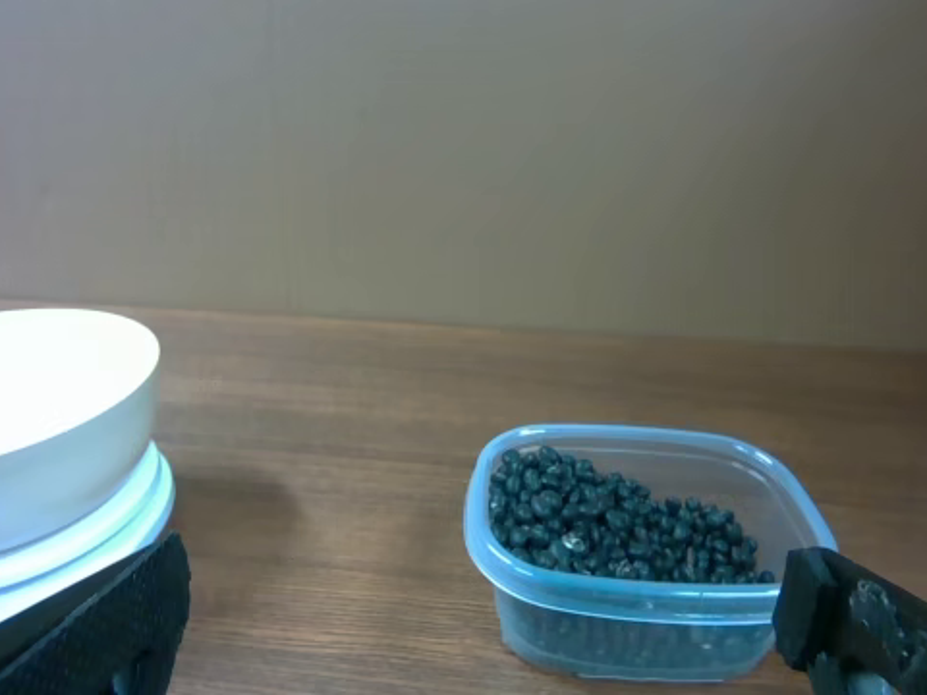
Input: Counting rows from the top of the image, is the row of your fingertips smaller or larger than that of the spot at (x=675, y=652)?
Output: smaller
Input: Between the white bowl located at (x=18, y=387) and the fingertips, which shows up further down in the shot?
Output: the fingertips
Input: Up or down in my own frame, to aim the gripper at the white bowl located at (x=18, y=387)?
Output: down
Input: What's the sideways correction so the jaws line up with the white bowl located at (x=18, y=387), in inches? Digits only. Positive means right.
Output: -11.2
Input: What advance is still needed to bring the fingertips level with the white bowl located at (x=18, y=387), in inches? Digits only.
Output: 9.9
